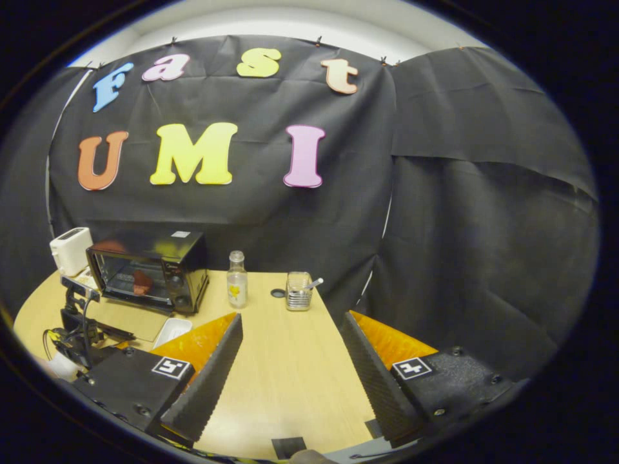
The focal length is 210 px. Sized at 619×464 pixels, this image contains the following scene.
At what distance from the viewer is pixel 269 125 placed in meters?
0.750

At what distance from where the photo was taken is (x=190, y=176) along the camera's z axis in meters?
0.712

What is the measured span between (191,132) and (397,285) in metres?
1.195

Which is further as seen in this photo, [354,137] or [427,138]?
[354,137]

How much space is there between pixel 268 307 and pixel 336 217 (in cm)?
54.4

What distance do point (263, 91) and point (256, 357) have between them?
109.3 centimetres

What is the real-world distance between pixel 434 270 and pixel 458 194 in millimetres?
337

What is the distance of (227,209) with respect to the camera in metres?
0.790

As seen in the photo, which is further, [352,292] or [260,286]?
[352,292]

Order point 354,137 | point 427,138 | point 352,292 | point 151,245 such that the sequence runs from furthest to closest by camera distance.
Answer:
point 352,292, point 354,137, point 427,138, point 151,245

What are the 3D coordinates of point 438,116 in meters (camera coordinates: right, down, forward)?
(0.543, -0.536, 0.590)

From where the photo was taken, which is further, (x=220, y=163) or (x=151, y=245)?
(x=220, y=163)

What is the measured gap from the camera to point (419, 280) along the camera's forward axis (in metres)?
0.753

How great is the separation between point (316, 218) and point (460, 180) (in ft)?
2.066

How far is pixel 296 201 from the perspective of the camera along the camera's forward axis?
2.830ft

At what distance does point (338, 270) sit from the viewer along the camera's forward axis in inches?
39.95

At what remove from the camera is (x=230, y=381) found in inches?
11.51

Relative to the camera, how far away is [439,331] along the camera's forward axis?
0.596m

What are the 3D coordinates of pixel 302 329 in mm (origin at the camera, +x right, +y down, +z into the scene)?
(-13, 306, 510)

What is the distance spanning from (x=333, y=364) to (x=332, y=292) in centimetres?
66.4

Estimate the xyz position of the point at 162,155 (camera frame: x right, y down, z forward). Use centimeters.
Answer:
(-60.7, -37.6, 64.5)

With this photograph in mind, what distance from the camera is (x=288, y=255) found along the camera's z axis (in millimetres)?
920

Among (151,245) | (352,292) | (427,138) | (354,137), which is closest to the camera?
(151,245)
